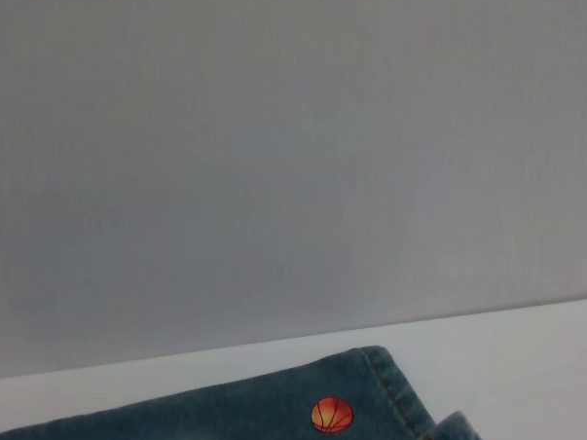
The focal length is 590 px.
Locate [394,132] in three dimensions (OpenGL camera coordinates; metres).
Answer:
(0.065, 0.056, -0.378)

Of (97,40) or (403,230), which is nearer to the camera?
(97,40)

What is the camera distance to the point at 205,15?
32.7 cm

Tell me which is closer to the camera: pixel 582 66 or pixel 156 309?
pixel 582 66

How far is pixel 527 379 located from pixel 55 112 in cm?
35.5

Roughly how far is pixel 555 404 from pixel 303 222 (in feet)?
0.68

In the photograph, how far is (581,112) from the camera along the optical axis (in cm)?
37.7

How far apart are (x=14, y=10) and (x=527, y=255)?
0.37 m

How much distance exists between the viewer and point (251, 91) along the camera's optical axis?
0.35 m

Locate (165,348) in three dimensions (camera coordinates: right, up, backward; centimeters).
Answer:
(-10.2, -10.3, -47.5)

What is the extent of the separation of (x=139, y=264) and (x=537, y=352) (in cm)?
29.6

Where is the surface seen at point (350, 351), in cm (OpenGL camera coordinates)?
(4.4, -10.2, -45.5)

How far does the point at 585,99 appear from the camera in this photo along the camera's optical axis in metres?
0.37

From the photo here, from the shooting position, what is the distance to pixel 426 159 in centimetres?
39.0

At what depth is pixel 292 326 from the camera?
471 mm

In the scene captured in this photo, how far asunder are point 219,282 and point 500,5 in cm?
26.3

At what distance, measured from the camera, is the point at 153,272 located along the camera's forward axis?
1.409 ft

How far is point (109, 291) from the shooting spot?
1.433ft

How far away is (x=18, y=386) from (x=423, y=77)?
38.7 centimetres

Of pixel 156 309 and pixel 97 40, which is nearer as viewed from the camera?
pixel 97 40

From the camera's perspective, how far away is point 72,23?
324 mm
